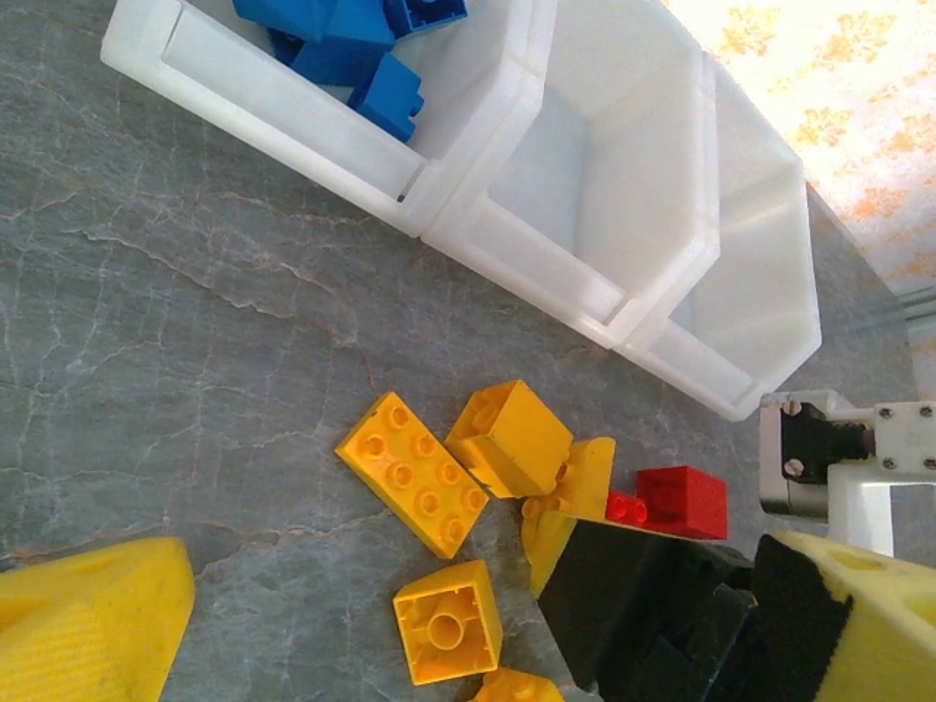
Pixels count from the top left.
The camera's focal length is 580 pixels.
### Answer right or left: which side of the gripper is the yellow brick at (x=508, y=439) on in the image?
right

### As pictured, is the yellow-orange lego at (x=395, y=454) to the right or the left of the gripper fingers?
left

